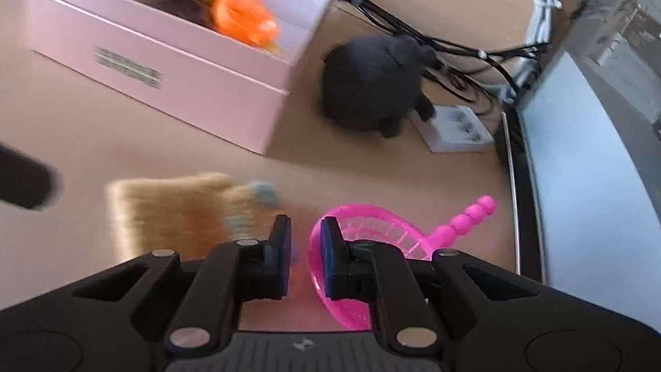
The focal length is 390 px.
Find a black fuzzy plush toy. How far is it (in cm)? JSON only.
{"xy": [370, 80], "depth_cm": 25.0}
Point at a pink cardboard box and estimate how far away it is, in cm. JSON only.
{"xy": [213, 82], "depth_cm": 21.6}
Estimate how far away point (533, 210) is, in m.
0.239
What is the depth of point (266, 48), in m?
0.298
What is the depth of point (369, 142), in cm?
29.2
